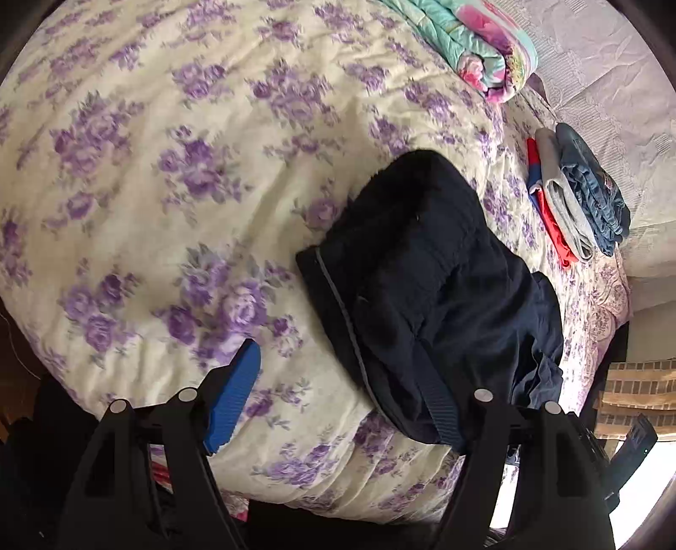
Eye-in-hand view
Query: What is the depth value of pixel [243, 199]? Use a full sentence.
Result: In this image, the depth of pixel [243, 199] is roughly 0.138m.
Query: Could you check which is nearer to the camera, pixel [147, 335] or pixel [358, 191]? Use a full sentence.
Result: Weighing pixel [147, 335] against pixel [358, 191] for camera distance, the nearer is pixel [147, 335].
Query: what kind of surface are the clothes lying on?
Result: they're on a cream fabric cover with a purple flower print.
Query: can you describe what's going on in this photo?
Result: a gripper with two blue-padded jaws is over a flowery cover, with a crumpled dark garment by its right jaw. further back there's a row of folded clothes in red, grey and denim blue, plus a rolled or folded piece of teal and pink fabric. a pale, textured surface is behind them.
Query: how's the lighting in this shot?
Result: it's lit well enough to see things clearly, with a very bright, washed-out patch in the bottom right.
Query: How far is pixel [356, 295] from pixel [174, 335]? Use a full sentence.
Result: A string stretched from pixel [356, 295] to pixel [174, 335] would measure 0.102m.
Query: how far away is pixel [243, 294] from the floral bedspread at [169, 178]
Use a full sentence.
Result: Measured point to point, the floral bedspread at [169, 178] and pixel [243, 294] are 0.080m apart.
